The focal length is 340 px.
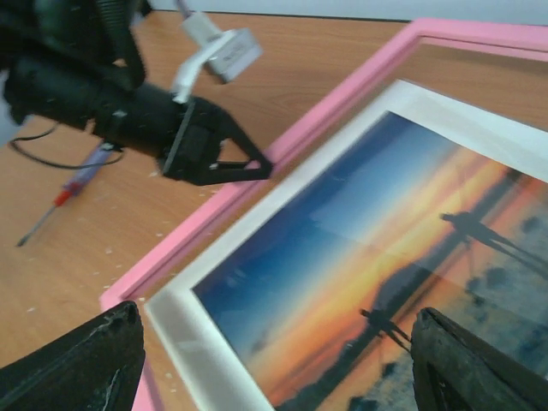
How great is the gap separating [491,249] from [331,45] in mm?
380

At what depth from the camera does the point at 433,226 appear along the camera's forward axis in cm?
30.7

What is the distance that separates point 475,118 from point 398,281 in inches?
8.06

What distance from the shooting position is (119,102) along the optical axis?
0.237m

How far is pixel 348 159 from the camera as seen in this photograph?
0.379 metres

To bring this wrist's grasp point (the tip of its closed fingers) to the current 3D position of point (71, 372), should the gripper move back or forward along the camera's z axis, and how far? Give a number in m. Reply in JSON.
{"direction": "back", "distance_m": 0.031}

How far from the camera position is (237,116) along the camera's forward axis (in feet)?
1.605

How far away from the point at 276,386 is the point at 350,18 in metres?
0.573

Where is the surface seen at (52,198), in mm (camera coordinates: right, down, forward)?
(-345, -9, 517)

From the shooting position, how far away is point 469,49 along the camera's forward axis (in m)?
0.335

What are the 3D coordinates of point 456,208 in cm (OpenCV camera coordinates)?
(17.0, 0.4, 30.9)

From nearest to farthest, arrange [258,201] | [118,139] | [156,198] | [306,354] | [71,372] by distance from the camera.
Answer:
[71,372]
[118,139]
[306,354]
[258,201]
[156,198]

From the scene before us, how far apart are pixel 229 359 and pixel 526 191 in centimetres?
30.7

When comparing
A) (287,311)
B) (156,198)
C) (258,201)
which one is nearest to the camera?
(287,311)

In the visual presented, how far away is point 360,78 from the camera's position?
0.360 metres

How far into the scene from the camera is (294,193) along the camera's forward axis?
376mm

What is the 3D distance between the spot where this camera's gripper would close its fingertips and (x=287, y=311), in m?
0.220

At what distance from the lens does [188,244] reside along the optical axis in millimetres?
334

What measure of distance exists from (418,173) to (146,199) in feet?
1.107

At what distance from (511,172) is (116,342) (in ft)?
1.168

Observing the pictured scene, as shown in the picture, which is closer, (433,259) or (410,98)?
(433,259)

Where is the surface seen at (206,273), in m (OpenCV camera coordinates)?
(-0.071, 0.074, 0.355)

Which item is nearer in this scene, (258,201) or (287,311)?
(287,311)

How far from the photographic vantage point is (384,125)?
39.1 cm

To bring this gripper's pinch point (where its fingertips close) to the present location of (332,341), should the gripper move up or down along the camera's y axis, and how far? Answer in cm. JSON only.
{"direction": "down", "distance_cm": 8.2}

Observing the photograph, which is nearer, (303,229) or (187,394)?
(187,394)

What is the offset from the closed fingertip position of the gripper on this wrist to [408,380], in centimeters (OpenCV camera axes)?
(9.9, 9.9, 15.1)
